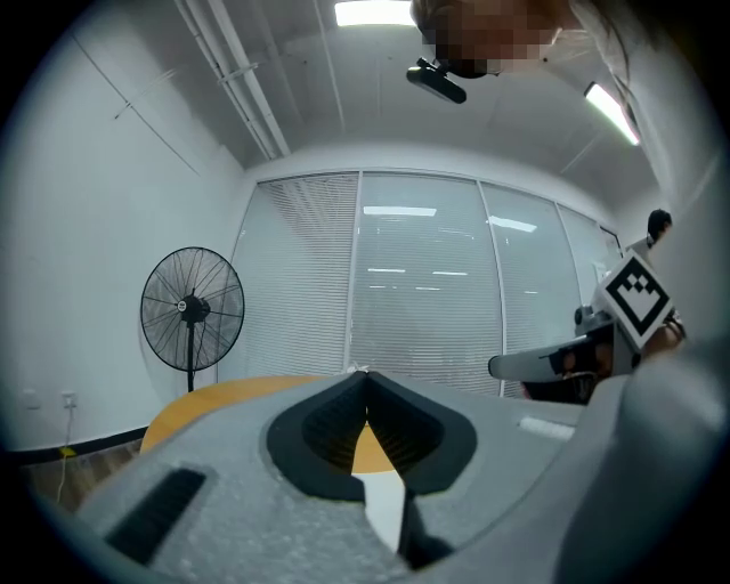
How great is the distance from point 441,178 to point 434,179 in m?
0.084

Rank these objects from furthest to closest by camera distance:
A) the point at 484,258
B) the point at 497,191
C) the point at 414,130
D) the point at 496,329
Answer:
the point at 414,130 > the point at 497,191 > the point at 484,258 > the point at 496,329

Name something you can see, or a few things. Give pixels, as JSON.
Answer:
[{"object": "standing fan", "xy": [191, 310]}, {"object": "table", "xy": [216, 399]}]

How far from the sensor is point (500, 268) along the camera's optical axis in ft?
3.622

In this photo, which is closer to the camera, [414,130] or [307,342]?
[307,342]

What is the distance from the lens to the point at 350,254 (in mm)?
1202

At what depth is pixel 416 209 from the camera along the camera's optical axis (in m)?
1.255

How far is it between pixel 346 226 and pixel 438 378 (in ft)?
4.081

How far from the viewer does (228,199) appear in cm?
131.0

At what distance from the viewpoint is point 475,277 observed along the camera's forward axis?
110.8cm

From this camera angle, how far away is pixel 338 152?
4.773 feet

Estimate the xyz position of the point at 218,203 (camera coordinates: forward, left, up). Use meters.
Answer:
(1.200, 1.326, 0.773)

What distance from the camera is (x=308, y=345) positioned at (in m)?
1.079

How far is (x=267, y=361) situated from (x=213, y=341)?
382 millimetres

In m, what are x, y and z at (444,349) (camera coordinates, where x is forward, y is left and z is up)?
(1.021, -0.520, -0.399)

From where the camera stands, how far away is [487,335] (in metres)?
1.014

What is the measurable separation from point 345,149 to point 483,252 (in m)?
1.599

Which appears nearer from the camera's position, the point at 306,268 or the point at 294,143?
the point at 306,268
